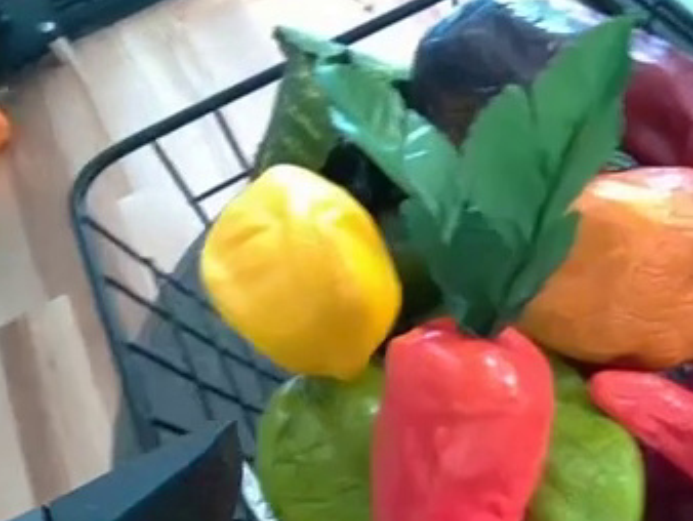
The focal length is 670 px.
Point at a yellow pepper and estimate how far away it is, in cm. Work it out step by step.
Position in the image: (298, 269)
Opposite edges: (252, 343), (358, 202)
Size in the image = sqrt((358 - 252)^2 + (343 - 202)^2) = 176 px
True size ≈ 5.0 cm
Distance = focal length * true size / size in the image = 670 * 5.0 / 176 = 19.0 cm
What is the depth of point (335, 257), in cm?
17.6
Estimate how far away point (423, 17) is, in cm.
43.5
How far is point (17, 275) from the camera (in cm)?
38.0
